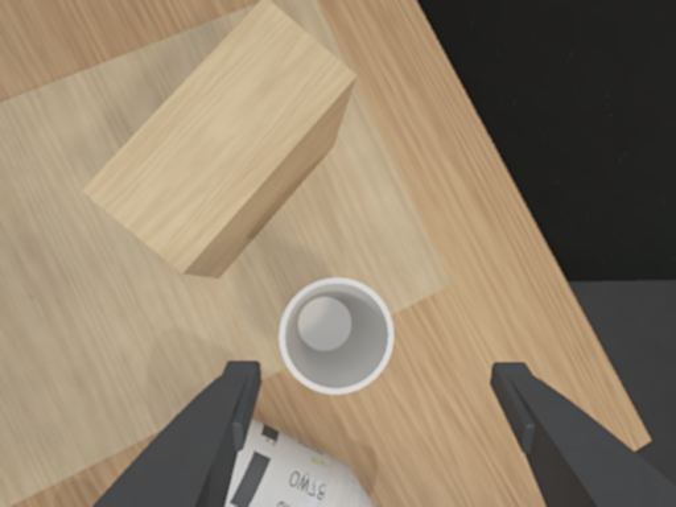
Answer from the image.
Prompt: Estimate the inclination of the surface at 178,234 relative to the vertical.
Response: around 90 deg

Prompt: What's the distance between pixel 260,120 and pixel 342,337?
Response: around 0.182 metres

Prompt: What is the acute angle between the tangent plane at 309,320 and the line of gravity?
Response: around 90 deg

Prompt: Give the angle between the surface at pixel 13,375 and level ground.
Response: around 0 deg

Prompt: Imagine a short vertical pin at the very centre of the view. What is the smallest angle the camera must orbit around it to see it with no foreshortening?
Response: around 82 deg

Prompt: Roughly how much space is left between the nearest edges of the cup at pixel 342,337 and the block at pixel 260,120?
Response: around 0.050 metres

